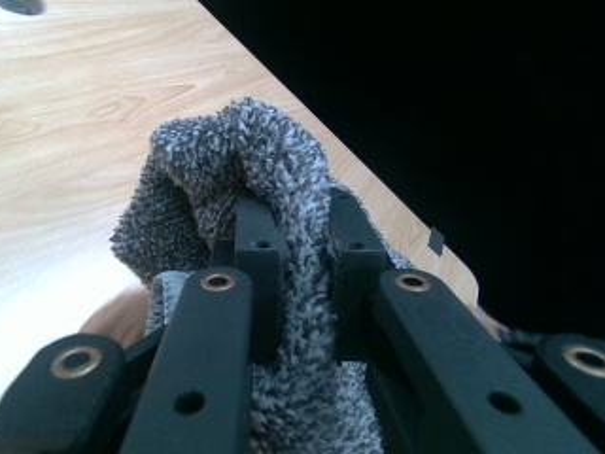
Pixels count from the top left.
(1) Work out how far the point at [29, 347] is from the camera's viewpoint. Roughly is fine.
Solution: 19cm
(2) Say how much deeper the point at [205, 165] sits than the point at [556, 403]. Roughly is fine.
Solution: 5cm
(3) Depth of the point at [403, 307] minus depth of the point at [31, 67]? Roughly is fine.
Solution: -22cm
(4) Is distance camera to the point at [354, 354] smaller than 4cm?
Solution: nope
